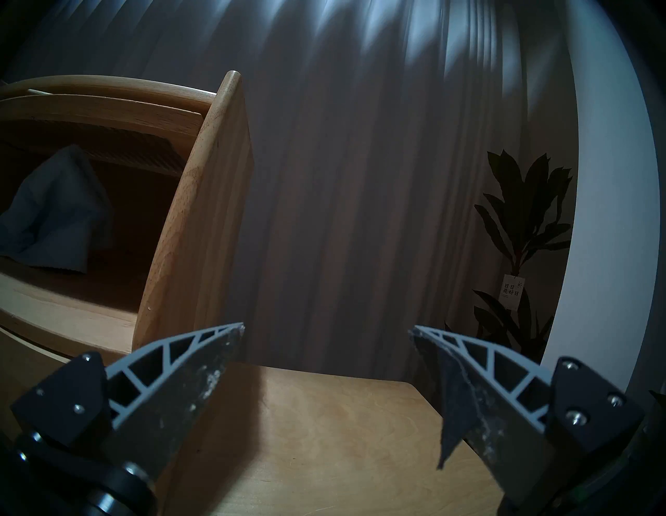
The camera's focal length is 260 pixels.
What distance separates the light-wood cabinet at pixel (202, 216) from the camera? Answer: ~19 cm
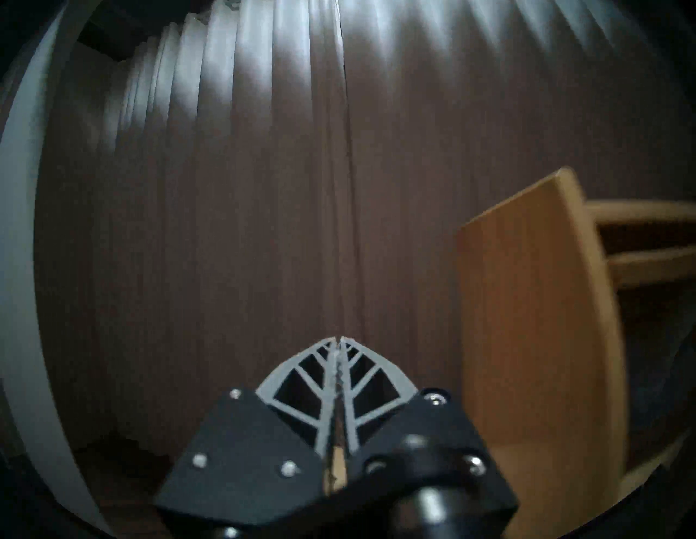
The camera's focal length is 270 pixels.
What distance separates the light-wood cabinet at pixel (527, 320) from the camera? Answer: ~20 cm
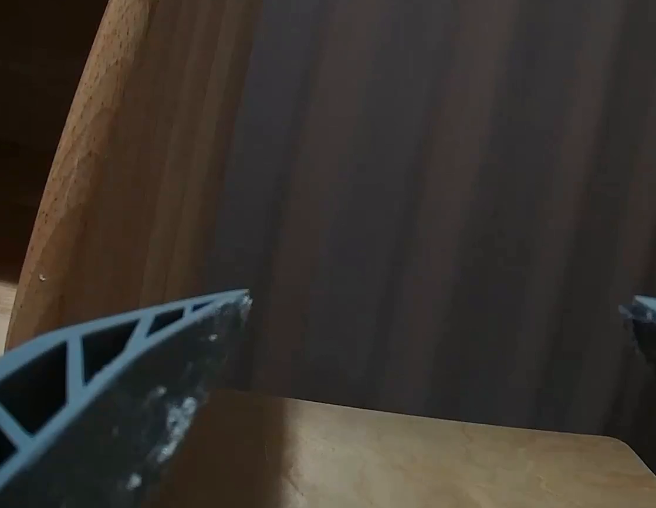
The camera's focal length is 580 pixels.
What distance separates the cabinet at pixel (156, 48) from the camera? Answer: ~19 cm
